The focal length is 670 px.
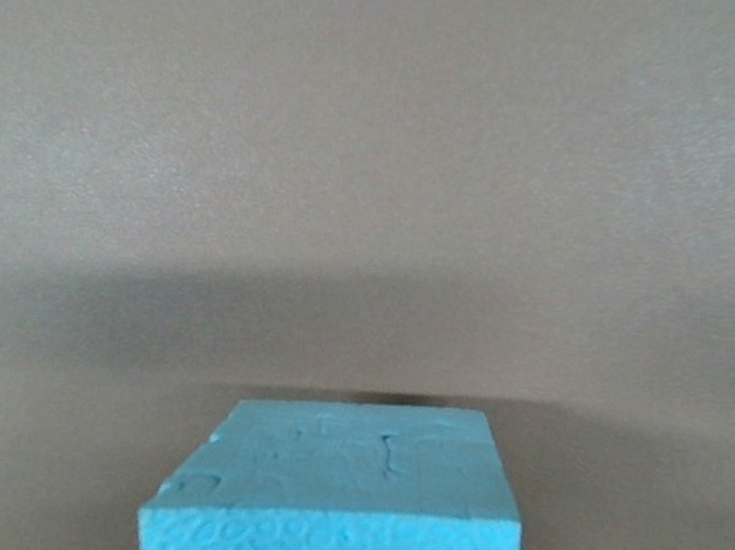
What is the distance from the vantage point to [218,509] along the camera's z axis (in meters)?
0.101

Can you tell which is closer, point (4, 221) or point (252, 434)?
point (252, 434)

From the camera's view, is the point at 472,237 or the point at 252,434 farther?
the point at 472,237

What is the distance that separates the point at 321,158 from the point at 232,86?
0.112 feet

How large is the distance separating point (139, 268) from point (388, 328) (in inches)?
3.11

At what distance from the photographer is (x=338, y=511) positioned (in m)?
0.101

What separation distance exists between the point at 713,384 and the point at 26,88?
0.221 m

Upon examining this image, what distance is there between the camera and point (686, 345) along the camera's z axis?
0.178m

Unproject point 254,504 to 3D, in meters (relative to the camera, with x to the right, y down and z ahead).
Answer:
(-0.018, 0.036, 0.103)

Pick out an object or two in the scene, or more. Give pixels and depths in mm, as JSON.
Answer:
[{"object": "light blue block", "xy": [333, 549], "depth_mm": 101}]

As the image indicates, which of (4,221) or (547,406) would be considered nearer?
(547,406)

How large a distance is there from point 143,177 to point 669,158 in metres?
0.152

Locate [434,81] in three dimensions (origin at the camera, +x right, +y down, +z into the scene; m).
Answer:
(0.019, -0.054, 0.187)

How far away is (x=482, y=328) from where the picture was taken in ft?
0.617

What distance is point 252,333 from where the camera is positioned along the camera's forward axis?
20.1 cm

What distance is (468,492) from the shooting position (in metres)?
0.112

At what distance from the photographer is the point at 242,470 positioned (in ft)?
0.386

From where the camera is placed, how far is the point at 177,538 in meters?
0.102
